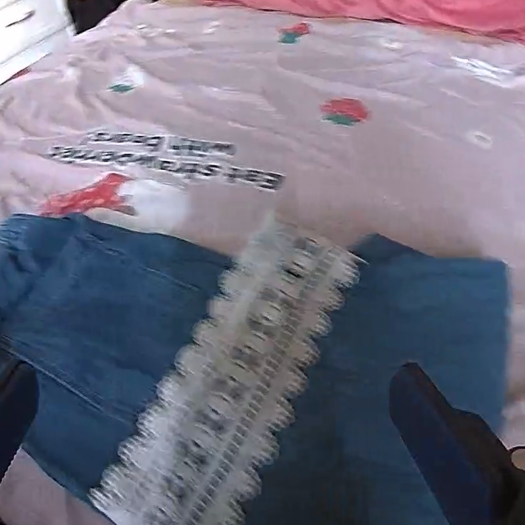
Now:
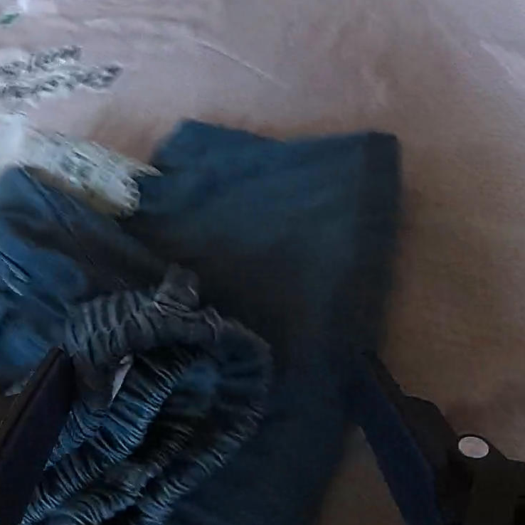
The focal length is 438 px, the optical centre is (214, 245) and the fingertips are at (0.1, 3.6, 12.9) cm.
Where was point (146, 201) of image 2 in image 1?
[362, 281]
